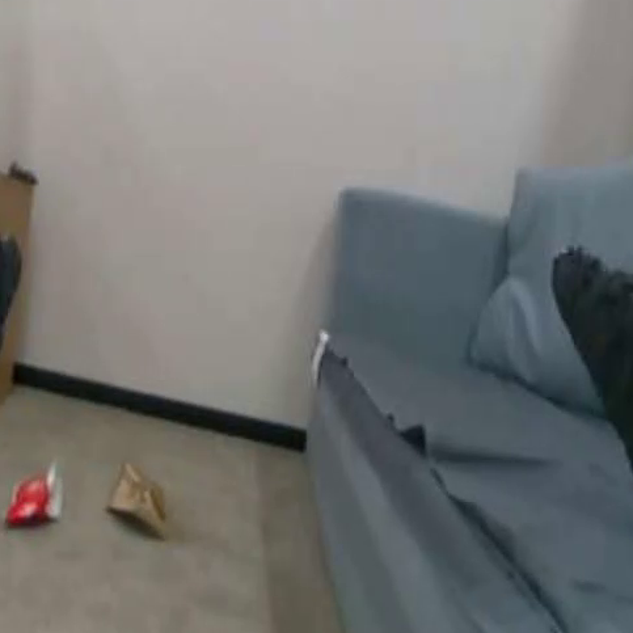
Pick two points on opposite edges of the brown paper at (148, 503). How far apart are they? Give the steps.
Physical size ≈ 12.2 cm
Endpoints: (115, 485), (167, 514)
Size in the image = √((167 − 115)² + (514 − 485)²) = 60 px
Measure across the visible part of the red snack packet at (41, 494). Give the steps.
Physical size ≈ 8.9 cm
Endpoints: (10, 504), (60, 489)
Size in the image = √((60 − 10)² + (504 − 489)²) = 52 px
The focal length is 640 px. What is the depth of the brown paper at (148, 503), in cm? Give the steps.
Depth = focal length × physical size / size in the image = 640 × 12.2 / 60 = 130.1 cm
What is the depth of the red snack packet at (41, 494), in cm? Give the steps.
Depth = focal length × physical size / size in the image = 640 × 8.9 / 52 = 109.5 cm
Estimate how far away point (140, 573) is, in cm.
109.1
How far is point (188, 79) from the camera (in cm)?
179.7
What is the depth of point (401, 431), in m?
0.823
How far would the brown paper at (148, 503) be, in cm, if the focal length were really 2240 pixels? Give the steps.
Depth = focal length × physical size / size in the image = 2240 × 12.2 / 60 = 455.5 cm
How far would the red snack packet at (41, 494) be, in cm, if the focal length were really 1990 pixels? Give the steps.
Depth = focal length × physical size / size in the image = 1990 × 8.9 / 52 = 340.6 cm
